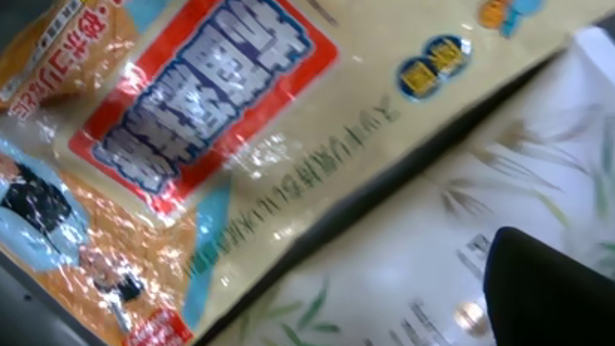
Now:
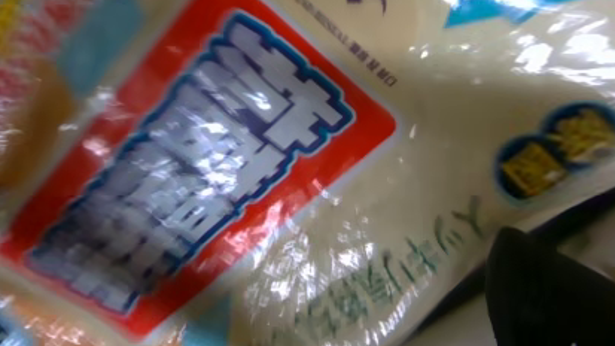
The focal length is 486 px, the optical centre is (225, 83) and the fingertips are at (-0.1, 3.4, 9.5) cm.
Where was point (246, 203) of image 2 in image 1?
[244, 108]
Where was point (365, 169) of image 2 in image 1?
[319, 81]
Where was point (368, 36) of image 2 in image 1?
out of view
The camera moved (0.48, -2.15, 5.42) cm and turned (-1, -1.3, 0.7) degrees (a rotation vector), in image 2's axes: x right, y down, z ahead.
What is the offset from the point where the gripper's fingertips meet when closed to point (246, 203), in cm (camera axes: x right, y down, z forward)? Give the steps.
Same point in image 1: (244, 108)
Lens distortion: small
Corrected for the turn = (244, 108) rotated by (1, 1.3, -0.7) degrees = (255, 99)
Shift in y = 99 − 203 = -104 px
Pixels from centre = 99 − 83 = 16 px
Depth = (focal length × move down − pixels from centre × move ahead) ÷ shift = (486 × (-2.15) − 16 × 5.42) ÷ (-104) = (-1044.9 − 86.72) ÷ (-104) = -1131.62 ÷ (-104) = 10.9 cm
Right of the camera = (x − centre x) × depth ÷ focal length = (246 − 225) × 10.9 ÷ 486 = 0.5 cm
Down from the camera = (y − centre y) × depth ÷ focal length = (203 − 83) × 10.9 ÷ 486 = 2.7 cm
From the fingertips = (right, down, depth) − fingertips = (0.5, 2.7, 10.9) − (-0.1, 3.4, 9.5) = (0.6, -0.7, 1.4) cm
Between the fingers? no
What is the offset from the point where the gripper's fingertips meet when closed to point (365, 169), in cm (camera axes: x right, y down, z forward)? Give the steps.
Same point in image 1: (319, 81)
Lens distortion: small
Corrected for the turn = (319, 81) rotated by (1, 1.3, -0.7) degrees = (330, 71)
Shift in y = 71 − 169 = -98 px
Pixels from centre = 71 − 83 = -12 px
Depth = (focal length × move down − pixels from centre × move ahead) ÷ shift = (486 × (-2.15) − (-12) × 5.42) ÷ (-98) = (-1044.9 − (-65.04)) ÷ (-98) = -979.86 ÷ (-98) = 10.0 cm
Right of the camera = (x − centre x) × depth ÷ focal length = (365 − 225) × 10.0 ÷ 486 = 2.9 cm
Down from the camera = (y − centre y) × depth ÷ focal length = (169 − 83) × 10.0 ÷ 486 = 1.8 cm
From the fingertips = (right, down, depth) − fingertips = (2.9, 1.8, 10.0) − (-0.1, 3.4, 9.5) = (3.0, -1.6, 0.5) cm
Between the fingers? maybe
